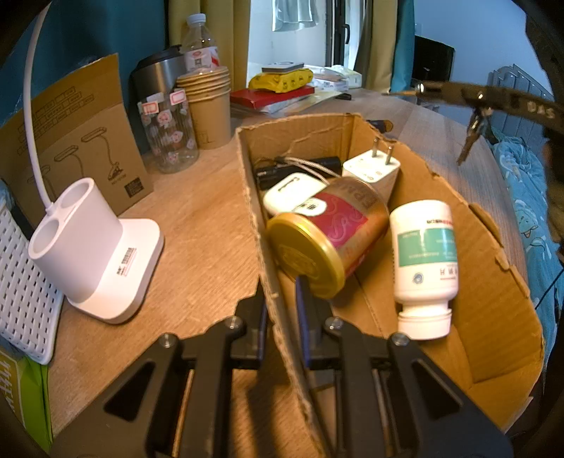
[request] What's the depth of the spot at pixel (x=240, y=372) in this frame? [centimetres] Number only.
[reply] 10.6
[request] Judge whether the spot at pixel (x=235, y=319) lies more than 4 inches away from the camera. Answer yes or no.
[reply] No
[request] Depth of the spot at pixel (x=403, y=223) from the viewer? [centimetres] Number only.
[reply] 10.9
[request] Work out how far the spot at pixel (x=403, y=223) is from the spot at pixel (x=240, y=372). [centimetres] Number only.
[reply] 12.9
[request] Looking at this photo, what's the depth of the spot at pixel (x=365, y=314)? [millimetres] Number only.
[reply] 125
